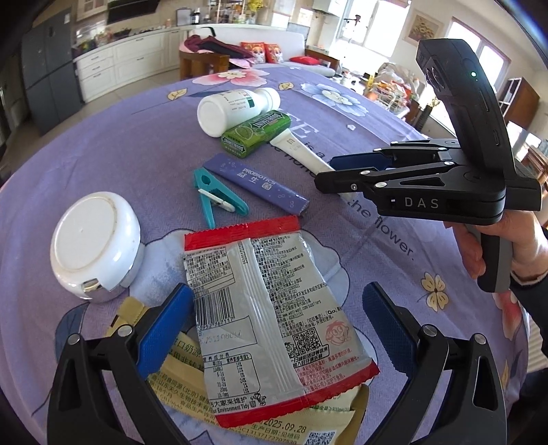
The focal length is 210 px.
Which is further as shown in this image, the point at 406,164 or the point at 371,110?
the point at 371,110

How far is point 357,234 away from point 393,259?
0.122ft

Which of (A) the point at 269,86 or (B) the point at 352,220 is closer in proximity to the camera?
(B) the point at 352,220

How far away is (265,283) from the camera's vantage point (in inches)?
4.17

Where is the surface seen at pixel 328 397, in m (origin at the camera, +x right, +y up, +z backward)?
(0.022, -0.070, -0.066)

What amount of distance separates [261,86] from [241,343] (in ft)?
1.194

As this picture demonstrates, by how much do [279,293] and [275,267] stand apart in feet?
0.051

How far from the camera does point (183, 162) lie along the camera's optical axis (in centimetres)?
16.7

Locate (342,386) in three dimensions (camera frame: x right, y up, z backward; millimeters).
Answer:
(29, -67, -69)

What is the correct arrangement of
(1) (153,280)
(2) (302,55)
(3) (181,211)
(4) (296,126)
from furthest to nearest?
(2) (302,55), (4) (296,126), (3) (181,211), (1) (153,280)

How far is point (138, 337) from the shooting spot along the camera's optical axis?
61 millimetres

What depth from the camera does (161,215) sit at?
0.443ft

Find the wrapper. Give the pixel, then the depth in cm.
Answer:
(270,307), 9.7 cm

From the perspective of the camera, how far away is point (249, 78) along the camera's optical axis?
12.60 inches

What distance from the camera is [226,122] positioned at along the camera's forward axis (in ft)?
0.556

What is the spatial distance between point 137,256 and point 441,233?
0.908ft

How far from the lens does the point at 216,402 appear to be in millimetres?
62

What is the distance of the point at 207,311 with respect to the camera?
97mm
